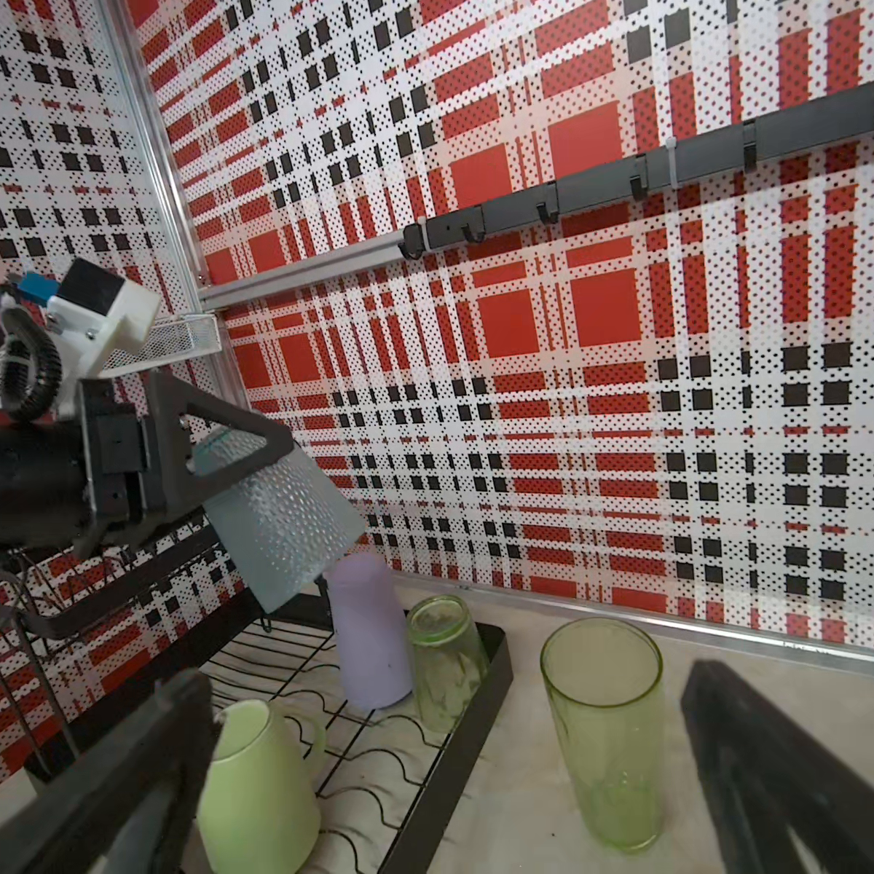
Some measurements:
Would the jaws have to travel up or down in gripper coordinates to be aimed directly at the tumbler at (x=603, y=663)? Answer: Down
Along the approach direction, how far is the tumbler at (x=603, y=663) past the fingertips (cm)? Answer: 20.4cm
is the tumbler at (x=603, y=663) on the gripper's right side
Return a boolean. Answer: True
